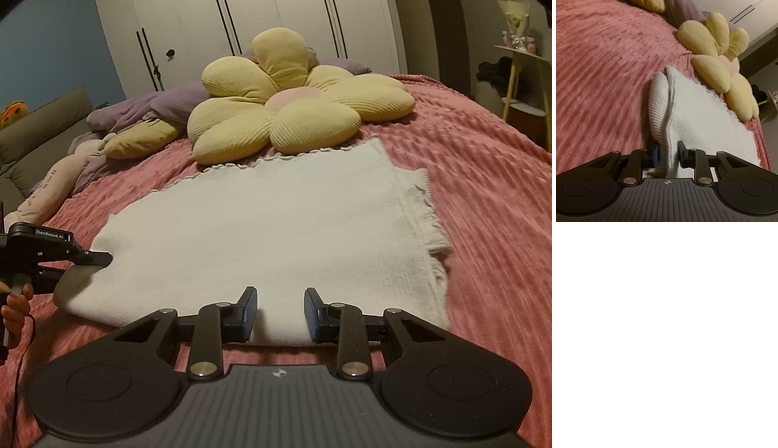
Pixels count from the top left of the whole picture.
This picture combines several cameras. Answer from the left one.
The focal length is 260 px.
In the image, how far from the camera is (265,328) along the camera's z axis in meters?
0.154

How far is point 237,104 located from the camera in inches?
22.07

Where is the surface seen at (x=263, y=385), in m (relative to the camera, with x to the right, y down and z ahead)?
(-0.004, 0.035, 0.051)

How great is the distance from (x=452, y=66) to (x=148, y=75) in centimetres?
359.7

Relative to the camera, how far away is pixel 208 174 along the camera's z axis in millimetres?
388

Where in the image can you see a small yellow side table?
[510,85]

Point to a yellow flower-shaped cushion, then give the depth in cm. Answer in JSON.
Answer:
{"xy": [292, 106], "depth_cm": 42.2}

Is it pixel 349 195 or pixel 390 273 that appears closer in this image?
pixel 390 273

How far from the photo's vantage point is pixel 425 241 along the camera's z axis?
171 mm

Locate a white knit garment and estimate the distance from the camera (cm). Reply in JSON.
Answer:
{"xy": [276, 234], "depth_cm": 22.0}

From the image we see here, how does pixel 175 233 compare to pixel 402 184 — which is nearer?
pixel 402 184

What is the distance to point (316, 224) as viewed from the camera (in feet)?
0.749

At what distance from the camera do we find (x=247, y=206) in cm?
26.7

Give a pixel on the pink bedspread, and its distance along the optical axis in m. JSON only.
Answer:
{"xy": [483, 179], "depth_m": 0.231}

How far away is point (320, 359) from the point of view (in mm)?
140

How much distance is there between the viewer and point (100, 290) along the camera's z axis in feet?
0.699

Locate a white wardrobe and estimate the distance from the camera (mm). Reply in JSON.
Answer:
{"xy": [241, 38], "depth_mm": 1616}

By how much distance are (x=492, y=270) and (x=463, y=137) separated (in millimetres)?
265

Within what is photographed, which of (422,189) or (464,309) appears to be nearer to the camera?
(464,309)

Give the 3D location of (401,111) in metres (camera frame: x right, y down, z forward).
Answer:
(0.221, -0.218, 0.390)

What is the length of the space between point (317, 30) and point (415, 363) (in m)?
2.173

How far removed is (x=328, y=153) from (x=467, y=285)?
0.811 feet
